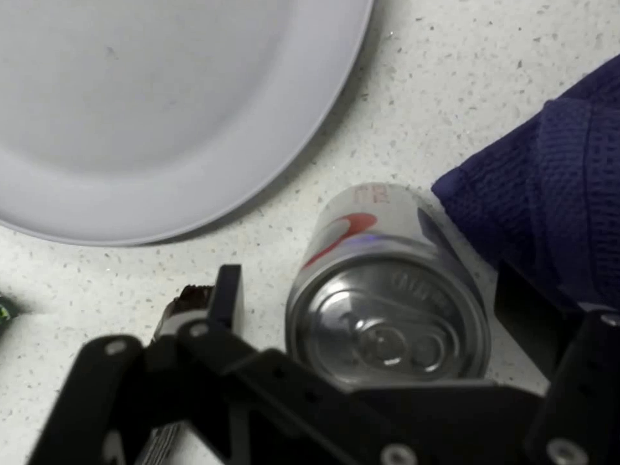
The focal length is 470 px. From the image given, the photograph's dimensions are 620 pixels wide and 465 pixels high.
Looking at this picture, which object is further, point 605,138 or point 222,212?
point 222,212

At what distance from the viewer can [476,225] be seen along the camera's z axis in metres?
0.213

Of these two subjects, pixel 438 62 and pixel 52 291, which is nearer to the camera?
pixel 438 62

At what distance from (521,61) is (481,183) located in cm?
5.2

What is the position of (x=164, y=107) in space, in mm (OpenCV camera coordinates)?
(-68, -58, 216)

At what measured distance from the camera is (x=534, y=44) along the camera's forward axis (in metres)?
0.201

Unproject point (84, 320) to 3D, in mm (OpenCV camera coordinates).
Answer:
(-123, 48, 251)

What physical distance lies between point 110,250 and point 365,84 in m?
0.152

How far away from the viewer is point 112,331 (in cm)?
25.1

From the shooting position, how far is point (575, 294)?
0.669 ft

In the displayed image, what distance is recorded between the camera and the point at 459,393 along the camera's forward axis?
9.9 centimetres

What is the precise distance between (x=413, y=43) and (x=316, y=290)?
0.131 m

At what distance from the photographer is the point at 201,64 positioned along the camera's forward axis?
0.210 m

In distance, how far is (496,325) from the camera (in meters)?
0.233

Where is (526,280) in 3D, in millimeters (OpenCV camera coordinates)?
(65, 14, 147)

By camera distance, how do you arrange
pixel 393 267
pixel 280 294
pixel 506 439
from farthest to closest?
pixel 280 294
pixel 393 267
pixel 506 439

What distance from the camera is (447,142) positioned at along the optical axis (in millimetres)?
213

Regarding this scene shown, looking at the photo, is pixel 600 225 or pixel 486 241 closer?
pixel 600 225

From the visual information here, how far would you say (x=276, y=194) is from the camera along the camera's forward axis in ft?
0.740

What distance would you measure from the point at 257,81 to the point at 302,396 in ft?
0.518

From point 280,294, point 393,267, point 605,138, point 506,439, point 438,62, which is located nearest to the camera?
point 506,439

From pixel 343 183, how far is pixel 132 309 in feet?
0.427

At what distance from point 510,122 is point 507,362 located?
0.377ft
